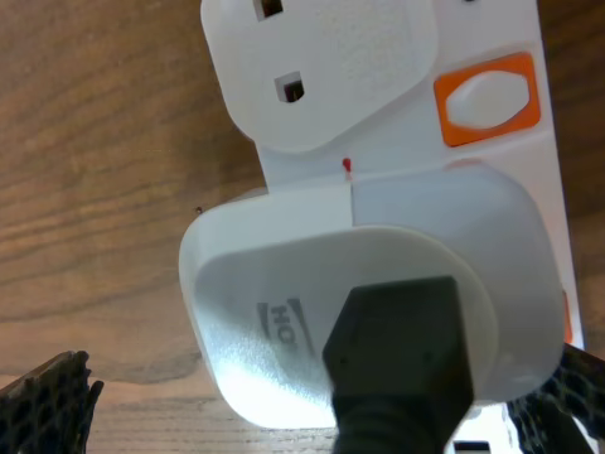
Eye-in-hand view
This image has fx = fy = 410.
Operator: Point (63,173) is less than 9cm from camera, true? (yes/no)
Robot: No.
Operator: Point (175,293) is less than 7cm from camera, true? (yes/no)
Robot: No.
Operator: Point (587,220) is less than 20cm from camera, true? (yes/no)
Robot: Yes.
